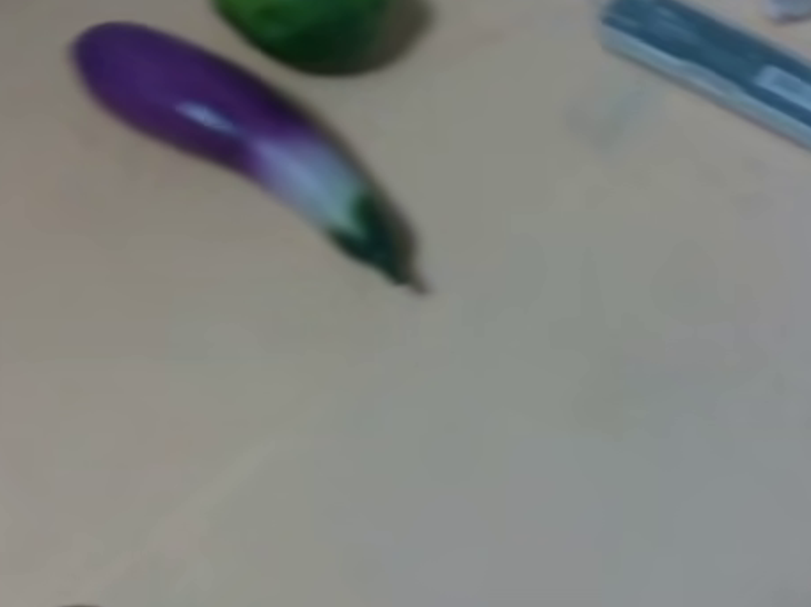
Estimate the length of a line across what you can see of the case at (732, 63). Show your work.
Actual size ~ 3.3 cm
Edge pixels: (714, 100), (747, 34)
Size in pixels = sqrt((747 - 714)**2 + (100 - 34)**2) = 74 px
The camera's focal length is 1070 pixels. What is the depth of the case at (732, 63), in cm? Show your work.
Distance = focal length * actual size / size in pixels = 1070 * 3.3 / 74 = 47.7 cm
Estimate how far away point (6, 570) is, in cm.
45.4
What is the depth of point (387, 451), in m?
0.458
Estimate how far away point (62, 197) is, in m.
0.506
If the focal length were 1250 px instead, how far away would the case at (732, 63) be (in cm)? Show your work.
Distance = focal length * actual size / size in pixels = 1250 * 3.3 / 74 = 55.7 cm
